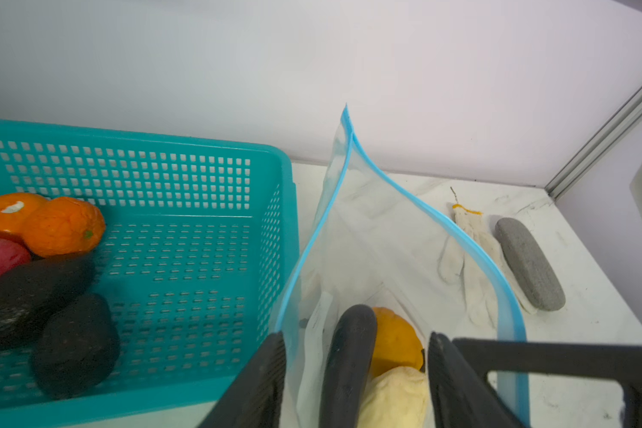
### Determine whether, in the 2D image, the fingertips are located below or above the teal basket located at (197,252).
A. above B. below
B

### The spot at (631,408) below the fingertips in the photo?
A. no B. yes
B

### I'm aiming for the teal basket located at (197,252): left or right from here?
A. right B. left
B

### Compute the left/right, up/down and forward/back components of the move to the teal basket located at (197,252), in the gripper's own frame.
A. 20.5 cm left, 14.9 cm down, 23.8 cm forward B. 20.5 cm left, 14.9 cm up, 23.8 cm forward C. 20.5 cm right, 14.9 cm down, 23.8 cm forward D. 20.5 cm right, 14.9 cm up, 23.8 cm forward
A

